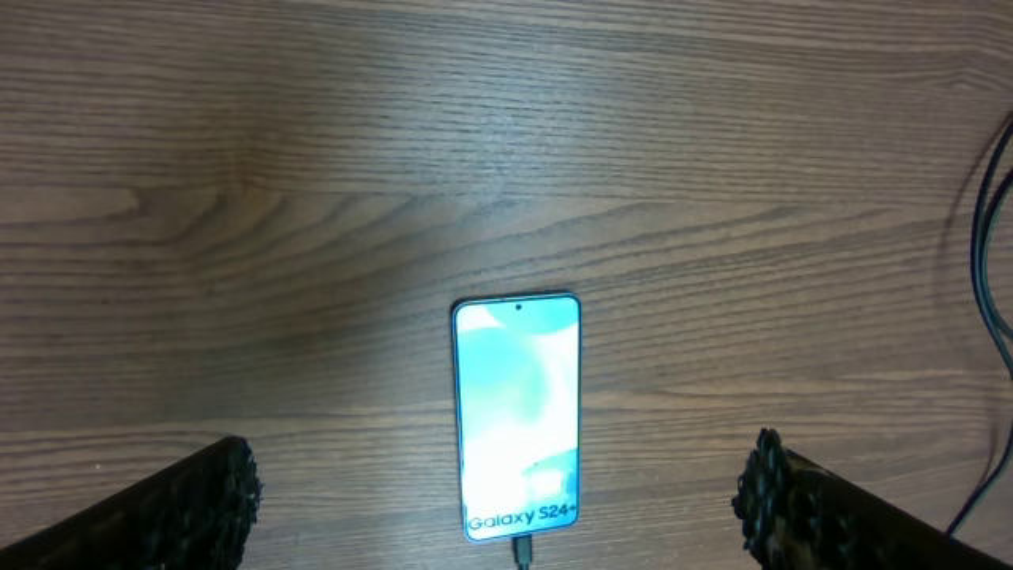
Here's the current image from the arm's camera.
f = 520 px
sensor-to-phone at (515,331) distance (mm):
294
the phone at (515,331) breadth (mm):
75
